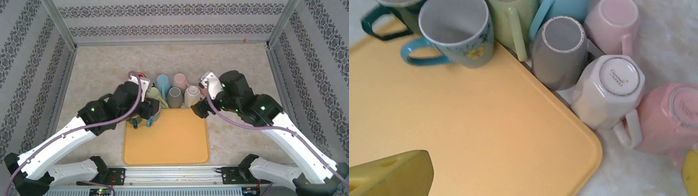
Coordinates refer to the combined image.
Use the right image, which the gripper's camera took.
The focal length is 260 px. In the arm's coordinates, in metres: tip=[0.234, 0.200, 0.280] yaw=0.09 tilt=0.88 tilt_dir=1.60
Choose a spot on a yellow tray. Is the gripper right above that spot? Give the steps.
Yellow tray: at (479, 122)
Going straight down, the gripper lands at: (542, 177)
Gap right in the picture ≈ -0.089 m
Gap up in the picture ≈ 0.071 m
Picture right, in the arm's axes = (cos(yaw), sin(yaw)) = (cos(0.09), sin(0.09)) = (0.996, 0.090)
Picture up, in the arm's axes = (-sin(yaw), cos(yaw)) = (-0.090, 0.996)
Move = gap right * picture right + gap up * picture up = -0.089 * (0.996, 0.090) + 0.071 * (-0.090, 0.996) = (-0.095, 0.063) m
Target = tip + move = (0.234, 0.200) + (-0.095, 0.063) = (0.139, 0.263) m
Length of the move = sqrt((-0.095)^2 + 0.063^2) = 0.114 m
Lined up (within 0.02 m)? 0.114 >= 0.02, so no
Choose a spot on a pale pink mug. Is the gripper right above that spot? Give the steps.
Pale pink mug: at (611, 19)
Going straight down, the gripper lands at: (542, 177)
Gap right in the picture ≈ 0.083 m
Gap up in the picture ≈ 0.181 m
Picture right, in the arm's axes = (cos(yaw), sin(yaw)) = (cos(0.09), sin(0.09)) = (0.996, 0.090)
Picture up, in the arm's axes = (-sin(yaw), cos(yaw)) = (-0.090, 0.996)
Move = gap right * picture right + gap up * picture up = 0.083 * (0.996, 0.090) + 0.181 * (-0.090, 0.996) = (0.066, 0.188) m
Target = tip + move = (0.234, 0.200) + (0.066, 0.188) = (0.300, 0.388) m
Length of the move = sqrt(0.066^2 + 0.188^2) = 0.199 m
Lined up (within 0.02 m)? 0.199 >= 0.02, so no
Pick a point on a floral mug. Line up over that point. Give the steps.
Floral mug: at (455, 28)
Going straight down, the gripper lands at: (542, 177)
Gap right in the picture ≈ -0.128 m
Gap up in the picture ≈ 0.196 m
Picture right, in the arm's axes = (cos(yaw), sin(yaw)) = (cos(0.09), sin(0.09)) = (0.996, 0.090)
Picture up, in the arm's axes = (-sin(yaw), cos(yaw)) = (-0.090, 0.996)
Move = gap right * picture right + gap up * picture up = -0.128 * (0.996, 0.090) + 0.196 * (-0.090, 0.996) = (-0.145, 0.184) m
Target = tip + move = (0.234, 0.200) + (-0.145, 0.184) = (0.089, 0.384) m
Length of the move = sqrt((-0.145)^2 + 0.184^2) = 0.234 m
Already lined up (within 0.02 m)? 0.234 >= 0.02, so no
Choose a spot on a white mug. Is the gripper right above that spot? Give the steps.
White mug: at (611, 86)
Going straight down, the gripper lands at: (542, 177)
Gap right in the picture ≈ 0.072 m
Gap up in the picture ≈ 0.089 m
Picture right, in the arm's axes = (cos(yaw), sin(yaw)) = (cos(0.09), sin(0.09)) = (0.996, 0.090)
Picture up, in the arm's axes = (-sin(yaw), cos(yaw)) = (-0.090, 0.996)
Move = gap right * picture right + gap up * picture up = 0.072 * (0.996, 0.090) + 0.089 * (-0.090, 0.996) = (0.064, 0.095) m
Target = tip + move = (0.234, 0.200) + (0.064, 0.095) = (0.298, 0.295) m
Length of the move = sqrt(0.064^2 + 0.095^2) = 0.115 m
Lined up (within 0.02 m)? 0.115 >= 0.02, so no
